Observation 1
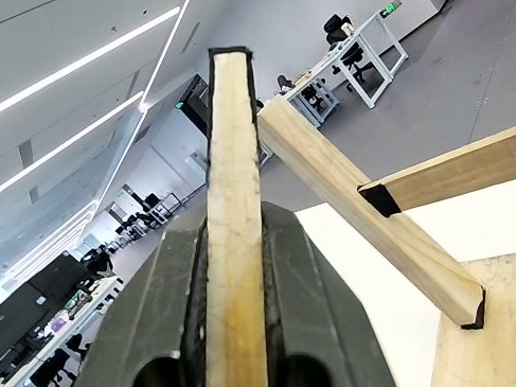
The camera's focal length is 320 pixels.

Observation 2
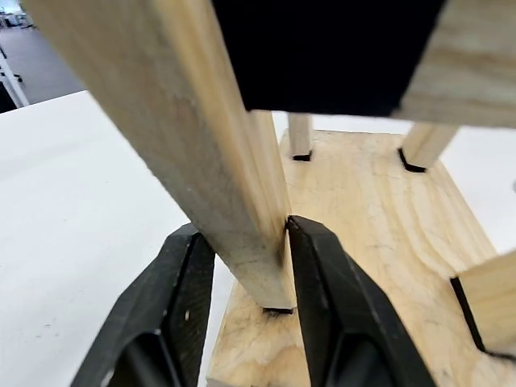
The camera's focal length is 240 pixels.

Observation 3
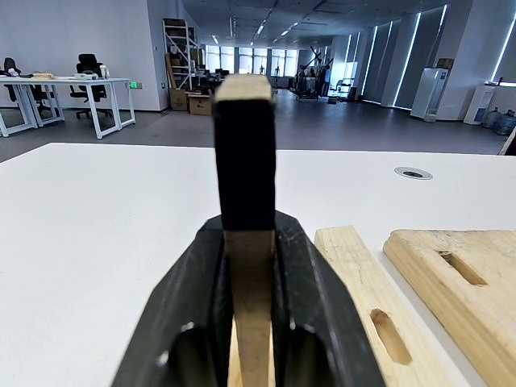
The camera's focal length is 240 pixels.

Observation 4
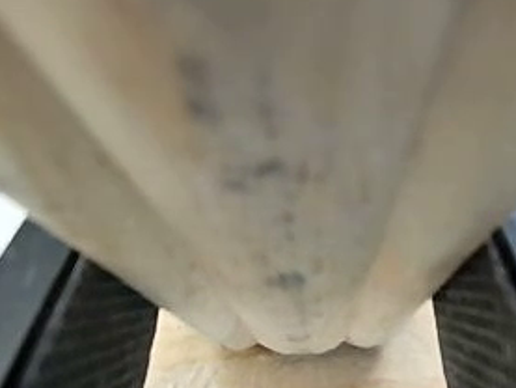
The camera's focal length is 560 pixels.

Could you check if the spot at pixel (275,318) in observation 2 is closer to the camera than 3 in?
no
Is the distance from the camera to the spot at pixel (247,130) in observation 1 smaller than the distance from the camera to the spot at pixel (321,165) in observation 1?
yes
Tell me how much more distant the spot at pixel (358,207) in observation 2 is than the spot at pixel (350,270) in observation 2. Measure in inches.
Close to 4.7 in.
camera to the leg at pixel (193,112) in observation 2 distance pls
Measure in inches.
Estimated at 1.8 in.
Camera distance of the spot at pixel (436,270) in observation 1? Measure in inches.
Estimated at 9.4 in.
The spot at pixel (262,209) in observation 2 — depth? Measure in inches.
2.6 in or so.
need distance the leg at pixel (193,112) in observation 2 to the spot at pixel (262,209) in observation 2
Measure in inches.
About 1.2 in, straight-line.
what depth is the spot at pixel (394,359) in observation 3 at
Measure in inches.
That's 4.4 in.
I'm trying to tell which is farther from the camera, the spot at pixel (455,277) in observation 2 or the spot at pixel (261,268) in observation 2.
The farther one is the spot at pixel (455,277) in observation 2.
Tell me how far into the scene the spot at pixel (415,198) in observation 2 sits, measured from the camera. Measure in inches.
7.6 in, roughly.
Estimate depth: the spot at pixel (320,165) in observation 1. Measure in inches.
Approximately 9.4 in.
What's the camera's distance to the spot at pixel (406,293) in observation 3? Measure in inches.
Depth: 6.5 in.
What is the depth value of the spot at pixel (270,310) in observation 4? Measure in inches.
About 2.9 in from the camera.
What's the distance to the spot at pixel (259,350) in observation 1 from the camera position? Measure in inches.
Maybe 2.7 in.
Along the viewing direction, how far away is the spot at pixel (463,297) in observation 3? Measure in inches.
The depth is 5.5 in.
